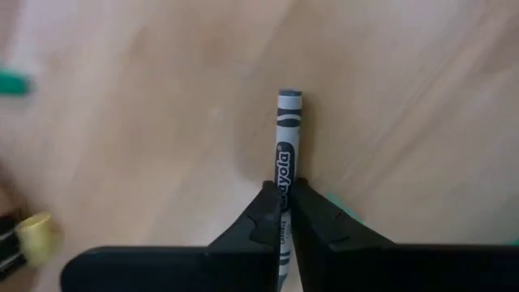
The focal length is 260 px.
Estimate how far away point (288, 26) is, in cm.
8.8
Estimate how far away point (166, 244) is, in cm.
12.2
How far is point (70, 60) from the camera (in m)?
0.101
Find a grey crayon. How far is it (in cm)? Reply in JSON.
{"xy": [289, 134], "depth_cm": 9.2}
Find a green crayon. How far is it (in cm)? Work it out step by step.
Position in the image: (12, 81)
Opposite edges: (15, 71), (15, 96)
Span in the image = 96 - 71 = 25 px
Actual span ≈ 1.0 cm
Depth = focal length · actual span / span in the image = 260 · 1.0 / 25 = 10.4 cm
